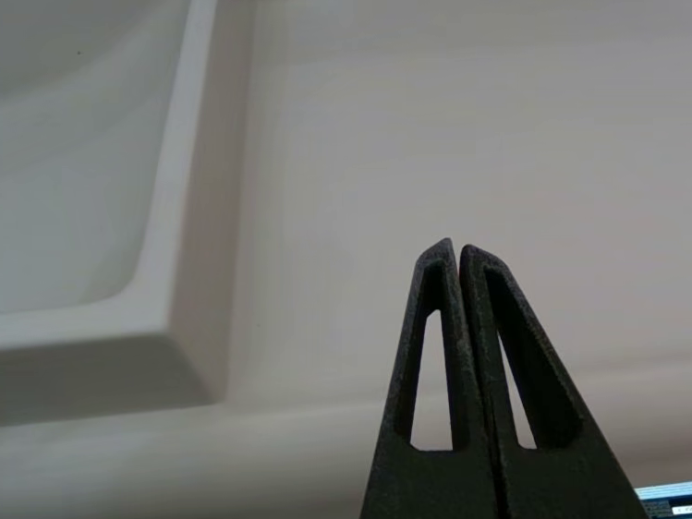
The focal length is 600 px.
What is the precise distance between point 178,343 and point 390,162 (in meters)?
0.16

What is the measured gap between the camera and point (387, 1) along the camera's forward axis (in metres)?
0.43

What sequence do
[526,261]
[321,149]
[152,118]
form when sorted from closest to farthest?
1. [526,261]
2. [321,149]
3. [152,118]

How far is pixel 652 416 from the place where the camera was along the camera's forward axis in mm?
227

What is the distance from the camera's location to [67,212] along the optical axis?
0.39 m

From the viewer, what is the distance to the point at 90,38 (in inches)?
18.15

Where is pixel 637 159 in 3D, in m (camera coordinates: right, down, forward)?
(0.161, -0.056, 0.313)

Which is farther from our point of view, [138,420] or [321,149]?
[321,149]

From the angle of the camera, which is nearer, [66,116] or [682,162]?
[682,162]

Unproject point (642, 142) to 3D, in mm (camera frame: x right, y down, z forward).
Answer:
(167, -66, 321)

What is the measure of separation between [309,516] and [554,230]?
177 mm

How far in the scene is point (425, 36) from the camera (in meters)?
0.40

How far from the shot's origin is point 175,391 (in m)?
0.24

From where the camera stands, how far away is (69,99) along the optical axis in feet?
1.51

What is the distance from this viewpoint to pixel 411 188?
0.32m

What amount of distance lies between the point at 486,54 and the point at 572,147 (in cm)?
9.9

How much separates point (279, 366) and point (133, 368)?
5.9 cm

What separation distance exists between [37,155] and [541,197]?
13.32 inches

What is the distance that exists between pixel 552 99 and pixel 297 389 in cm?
23.1

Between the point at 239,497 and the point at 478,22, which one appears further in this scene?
the point at 478,22

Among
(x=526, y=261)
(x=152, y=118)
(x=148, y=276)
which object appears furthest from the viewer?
(x=152, y=118)

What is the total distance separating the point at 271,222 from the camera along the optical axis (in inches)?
12.46

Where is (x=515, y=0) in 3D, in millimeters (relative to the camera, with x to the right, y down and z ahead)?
(122, -185, 421)
